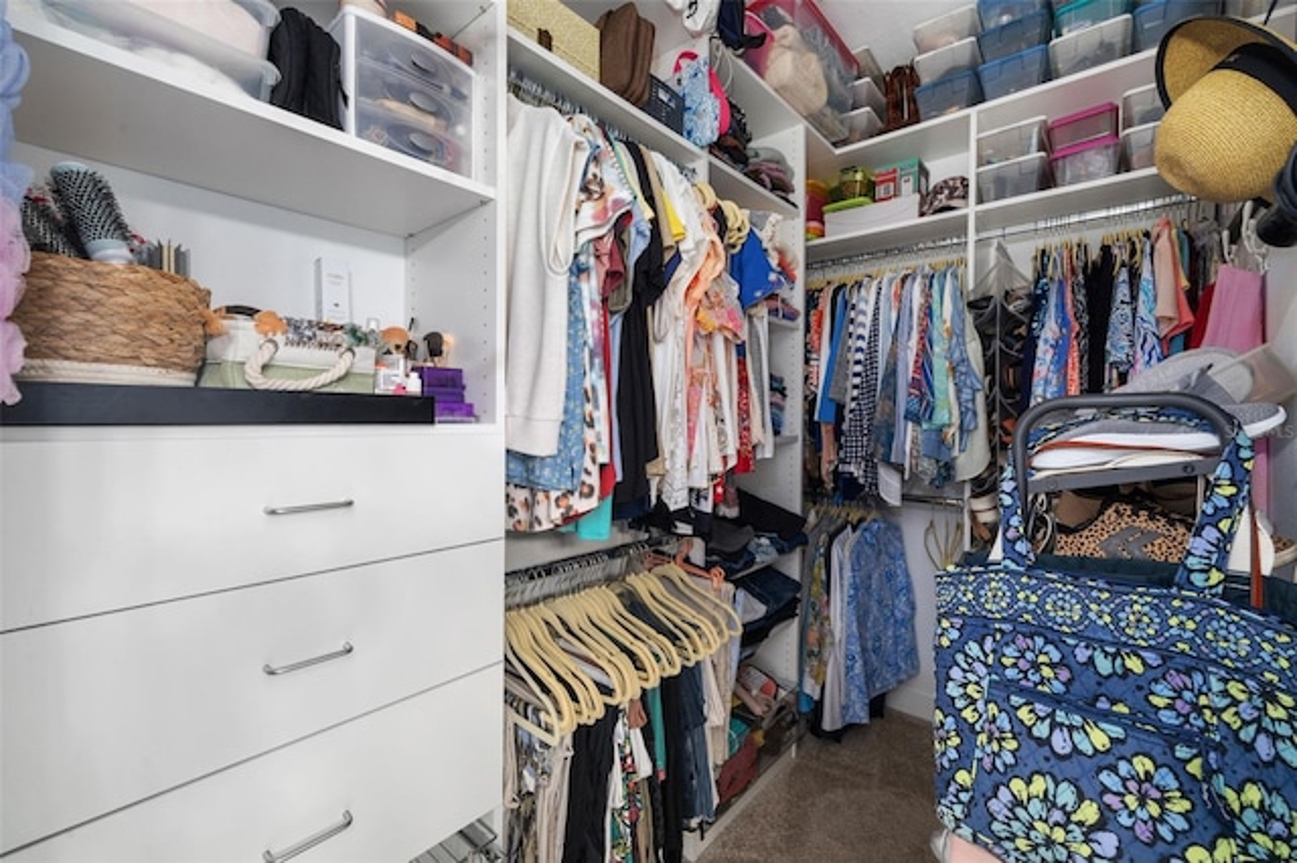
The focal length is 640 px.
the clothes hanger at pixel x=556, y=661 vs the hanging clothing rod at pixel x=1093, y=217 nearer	the clothes hanger
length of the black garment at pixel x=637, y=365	0.75 m
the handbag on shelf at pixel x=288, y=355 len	0.25 m
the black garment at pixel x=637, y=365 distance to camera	1.31 m
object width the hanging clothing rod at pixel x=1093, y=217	0.03 m
